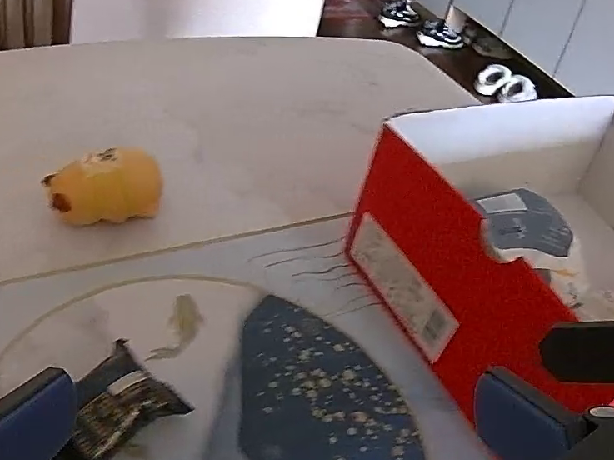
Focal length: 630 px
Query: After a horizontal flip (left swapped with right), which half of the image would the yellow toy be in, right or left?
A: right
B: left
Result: A
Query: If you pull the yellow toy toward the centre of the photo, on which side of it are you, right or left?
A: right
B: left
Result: A
